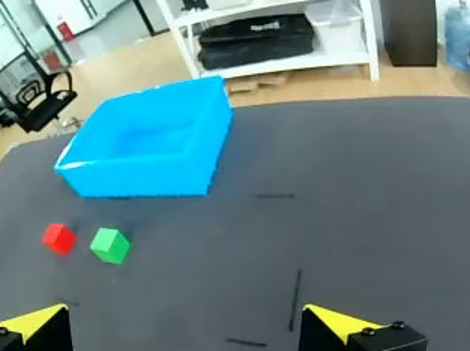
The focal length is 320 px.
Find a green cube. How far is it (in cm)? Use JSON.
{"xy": [111, 245], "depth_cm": 35.3}
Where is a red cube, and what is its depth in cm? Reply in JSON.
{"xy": [57, 237], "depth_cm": 40.2}
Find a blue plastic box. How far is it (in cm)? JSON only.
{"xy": [150, 143], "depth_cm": 50.8}
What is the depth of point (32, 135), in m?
2.821
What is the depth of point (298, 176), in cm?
35.1
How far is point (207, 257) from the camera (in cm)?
32.9
